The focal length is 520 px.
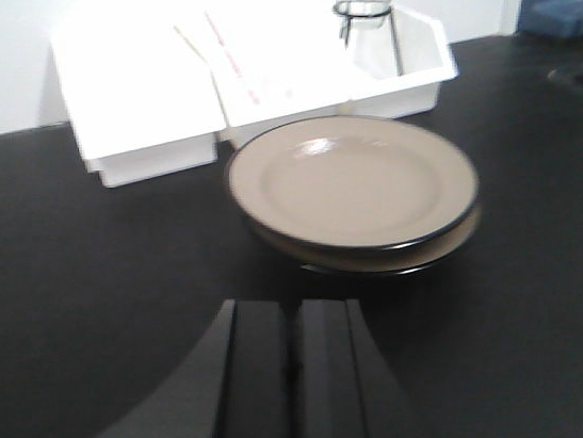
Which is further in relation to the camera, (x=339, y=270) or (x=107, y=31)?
(x=107, y=31)

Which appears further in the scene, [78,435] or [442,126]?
[442,126]

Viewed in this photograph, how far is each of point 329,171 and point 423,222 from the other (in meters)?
0.128

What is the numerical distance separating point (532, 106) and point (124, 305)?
1.963ft

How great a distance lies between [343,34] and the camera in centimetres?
70.4

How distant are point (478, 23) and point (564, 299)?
0.679 meters

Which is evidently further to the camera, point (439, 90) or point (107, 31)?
point (439, 90)

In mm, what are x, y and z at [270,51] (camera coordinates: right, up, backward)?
(-32, 251, -783)

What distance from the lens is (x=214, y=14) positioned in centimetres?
75.7

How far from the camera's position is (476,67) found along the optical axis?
2.805 feet

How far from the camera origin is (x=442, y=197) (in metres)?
0.465

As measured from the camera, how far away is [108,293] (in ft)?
1.544

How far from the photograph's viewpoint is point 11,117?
724 mm

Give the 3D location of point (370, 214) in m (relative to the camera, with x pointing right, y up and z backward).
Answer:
(0.072, 0.004, -0.481)

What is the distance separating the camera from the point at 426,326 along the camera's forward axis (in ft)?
1.398

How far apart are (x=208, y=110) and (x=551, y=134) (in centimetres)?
42.7

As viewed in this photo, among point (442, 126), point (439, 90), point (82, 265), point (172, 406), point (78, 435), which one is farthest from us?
point (439, 90)

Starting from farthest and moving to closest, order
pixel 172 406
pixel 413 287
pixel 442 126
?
1. pixel 442 126
2. pixel 413 287
3. pixel 172 406

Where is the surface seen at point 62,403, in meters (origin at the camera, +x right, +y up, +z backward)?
(-0.164, -0.132, -0.384)

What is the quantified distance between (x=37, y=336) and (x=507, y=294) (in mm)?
391

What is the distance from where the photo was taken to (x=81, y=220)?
560mm

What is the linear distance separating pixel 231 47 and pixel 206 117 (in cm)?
21.9

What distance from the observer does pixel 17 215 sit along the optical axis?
0.573 m
